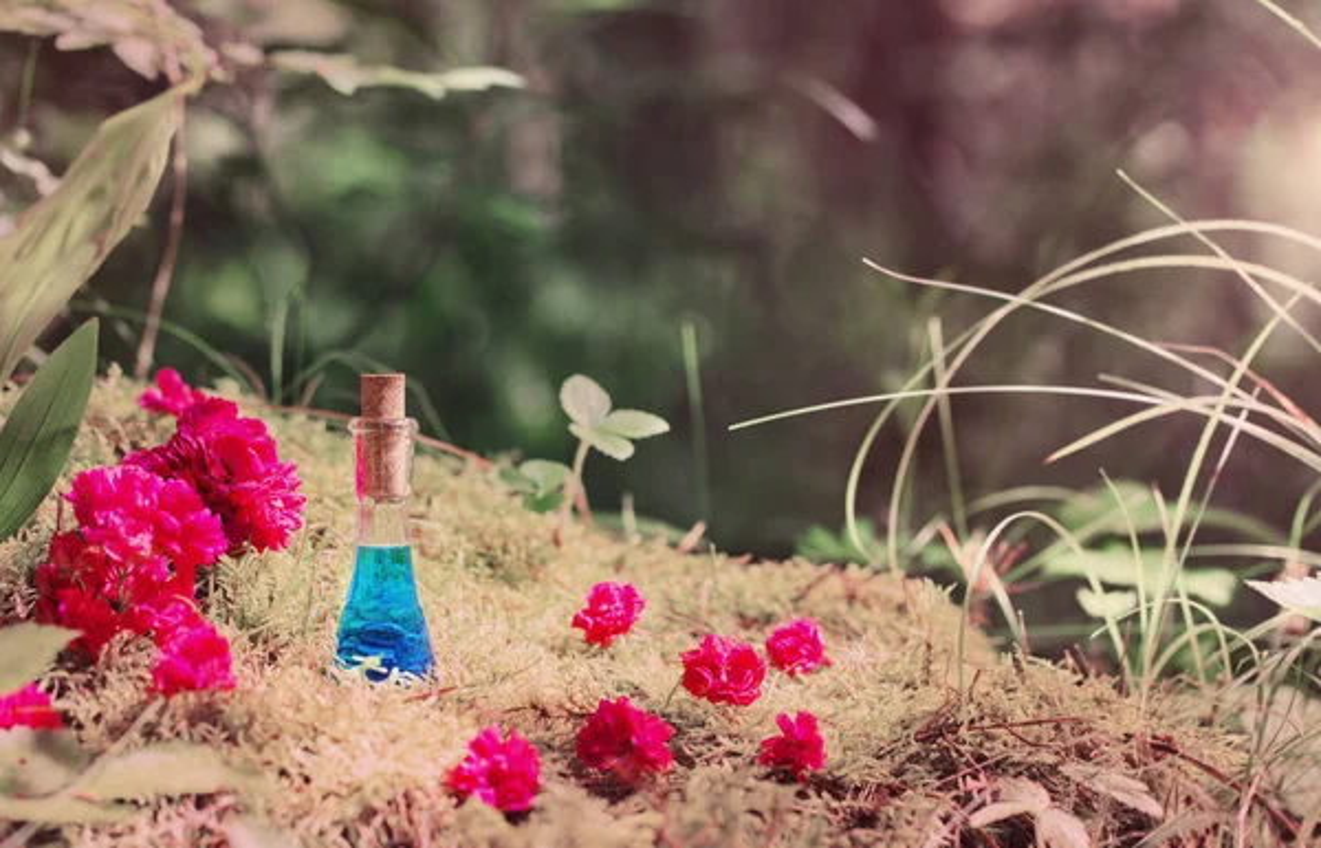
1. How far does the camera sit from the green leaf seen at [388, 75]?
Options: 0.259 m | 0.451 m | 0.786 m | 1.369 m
0.786 m
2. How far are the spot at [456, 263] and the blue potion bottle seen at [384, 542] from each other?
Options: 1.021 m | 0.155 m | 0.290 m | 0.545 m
0.545 m
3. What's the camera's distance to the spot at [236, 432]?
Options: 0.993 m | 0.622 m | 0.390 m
0.622 m
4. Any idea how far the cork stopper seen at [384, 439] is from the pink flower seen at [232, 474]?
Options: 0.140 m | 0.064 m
0.064 m
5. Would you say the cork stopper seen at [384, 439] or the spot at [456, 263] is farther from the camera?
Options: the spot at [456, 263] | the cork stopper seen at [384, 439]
the spot at [456, 263]
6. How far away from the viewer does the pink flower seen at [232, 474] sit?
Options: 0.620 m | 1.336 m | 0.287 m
0.620 m
